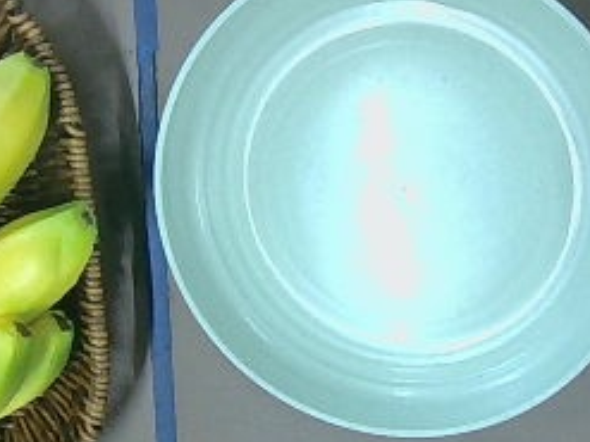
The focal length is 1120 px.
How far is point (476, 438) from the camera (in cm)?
48.5
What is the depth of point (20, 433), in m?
0.491
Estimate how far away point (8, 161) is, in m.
0.416
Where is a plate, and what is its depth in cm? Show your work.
Location: (402, 185)
Edges: (225, 11), (581, 367)
Size in pixels = √((581 − 225)² + (367 − 11)²) = 503 px
Physical size ≈ 19.7 cm
Depth = focal length × physical size / size in pixels = 1120 × 19.7 / 503 = 43.9 cm
